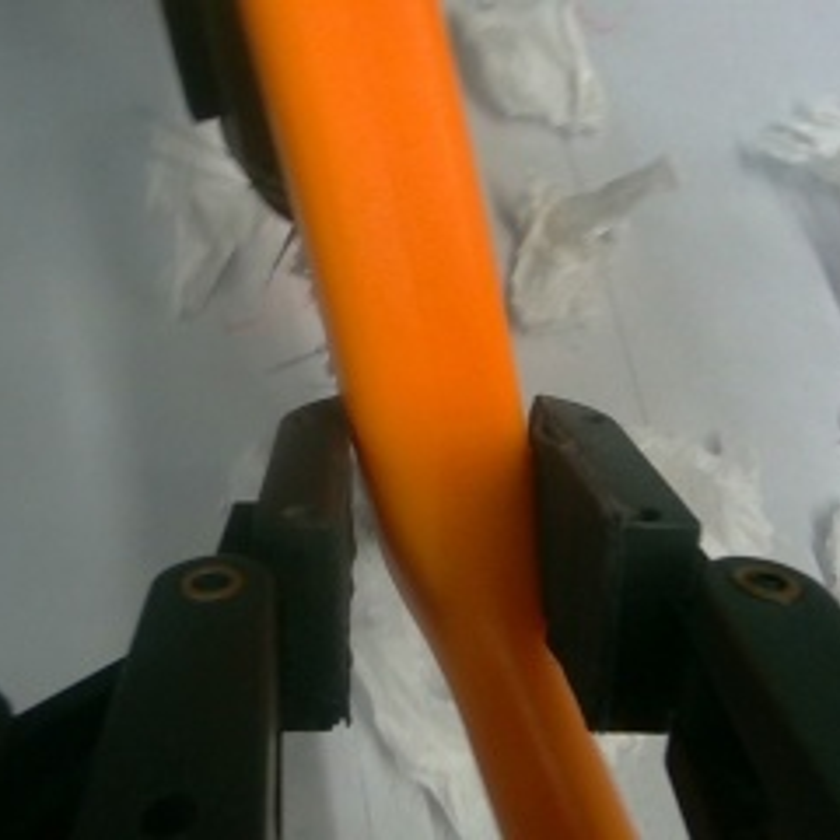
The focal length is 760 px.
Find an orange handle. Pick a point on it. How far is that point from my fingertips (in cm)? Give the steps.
Where the fingertips would meet: at (432, 477), depth ≈ 11.2 cm
Orange handle: at (351, 61), depth ≈ 8.4 cm
Forward = object depth − fingertip depth = 8.4 − 11.2 = -2.8 cm
Right of the fingertips ≈ -1.1 cm
Down from the fingertips ≈ -4.8 cm
Distance = √(forward² + right² + down²) = √((-2.8)² + (-1.1)² + (-4.8)²) = 5.7 cm
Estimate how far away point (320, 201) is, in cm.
8.7
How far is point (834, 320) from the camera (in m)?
0.23
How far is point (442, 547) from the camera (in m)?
0.09
